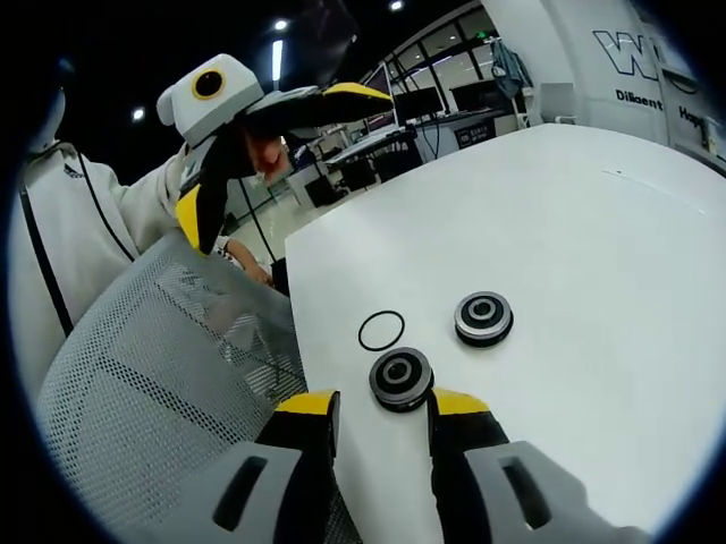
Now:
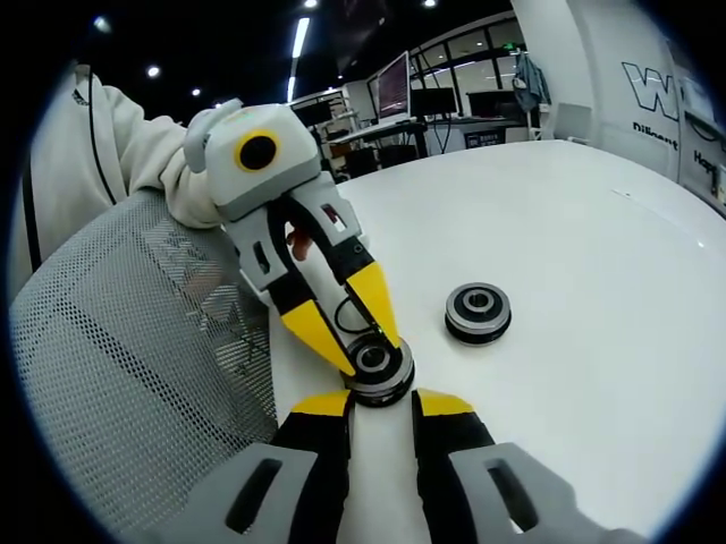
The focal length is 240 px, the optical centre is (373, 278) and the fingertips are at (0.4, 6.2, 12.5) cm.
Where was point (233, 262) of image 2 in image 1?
[247, 292]
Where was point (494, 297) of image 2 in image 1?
[495, 304]
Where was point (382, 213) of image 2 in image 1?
[384, 230]
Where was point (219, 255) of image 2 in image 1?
[233, 287]
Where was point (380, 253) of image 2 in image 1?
[389, 272]
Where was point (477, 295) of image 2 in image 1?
[480, 304]
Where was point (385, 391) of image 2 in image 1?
[411, 397]
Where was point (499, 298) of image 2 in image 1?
[500, 304]
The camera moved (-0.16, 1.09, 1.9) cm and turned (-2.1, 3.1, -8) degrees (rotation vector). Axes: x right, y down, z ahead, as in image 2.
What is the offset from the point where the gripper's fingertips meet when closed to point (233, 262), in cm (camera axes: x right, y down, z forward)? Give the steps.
Match in image 1: (247, 292)
Lens distortion: too large to triangulate
Depth: about 24.9 cm
Right of the camera: about -16.6 cm
Down from the camera: about -1.9 cm
From the fingertips = (right, down, depth) - fingertips = (-16.6, -1.9, 24.9) - (0.4, 6.2, 12.5) = (-17.0, -8.1, 12.4) cm
If I closed now, would that point be between the fingertips? no
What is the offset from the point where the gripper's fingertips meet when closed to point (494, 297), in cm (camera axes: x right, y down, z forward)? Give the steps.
Match in image 1: (495, 304)
Lens distortion: too large to triangulate
Depth: about 13.7 cm
Right of the camera: about 7.5 cm
Down from the camera: about 1.2 cm
From the fingertips = (right, down, depth) - fingertips = (7.5, 1.2, 13.7) - (0.4, 6.2, 12.5) = (7.1, -5.0, 1.2) cm
If I closed now, would that point be between the fingertips? no
